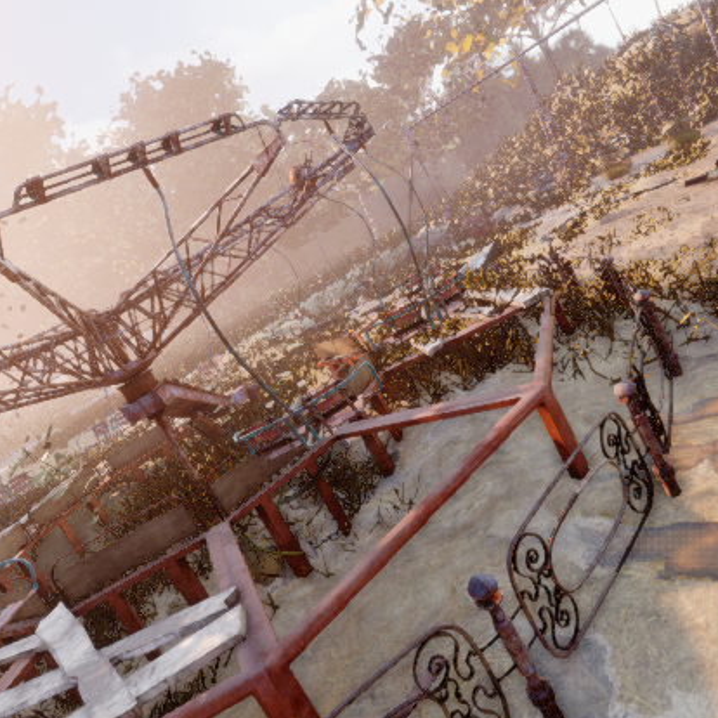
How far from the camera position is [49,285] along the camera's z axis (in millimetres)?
60015

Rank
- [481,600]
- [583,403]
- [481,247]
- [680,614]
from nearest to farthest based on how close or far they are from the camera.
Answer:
[481,600] < [680,614] < [583,403] < [481,247]

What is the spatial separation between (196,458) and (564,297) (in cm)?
762

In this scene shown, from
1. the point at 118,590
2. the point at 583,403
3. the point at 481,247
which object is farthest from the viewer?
the point at 481,247

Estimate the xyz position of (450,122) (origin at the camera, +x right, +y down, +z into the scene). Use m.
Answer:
(10.17, -26.70, 61.17)

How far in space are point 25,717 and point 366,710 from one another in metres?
4.10

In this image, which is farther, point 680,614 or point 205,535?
point 205,535

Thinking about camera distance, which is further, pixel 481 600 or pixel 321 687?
pixel 321 687

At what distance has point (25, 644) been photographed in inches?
214

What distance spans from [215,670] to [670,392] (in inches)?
203

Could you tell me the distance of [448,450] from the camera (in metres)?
6.72

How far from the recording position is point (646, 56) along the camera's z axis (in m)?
26.4

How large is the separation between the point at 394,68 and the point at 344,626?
2483 inches

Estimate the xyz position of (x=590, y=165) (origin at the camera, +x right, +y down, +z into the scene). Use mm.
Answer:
(11155, -9402, 26613)

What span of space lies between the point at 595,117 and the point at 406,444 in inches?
1026

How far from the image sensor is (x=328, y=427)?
472 cm

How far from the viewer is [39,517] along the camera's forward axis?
1003cm

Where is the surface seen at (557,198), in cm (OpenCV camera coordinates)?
(819, -669, 2284)

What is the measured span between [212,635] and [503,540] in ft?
8.17

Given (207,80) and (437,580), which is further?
(207,80)

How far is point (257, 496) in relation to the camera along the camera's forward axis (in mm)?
6081

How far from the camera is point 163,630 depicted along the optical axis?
14.0 ft

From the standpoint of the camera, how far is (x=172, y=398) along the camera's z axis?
8925 millimetres
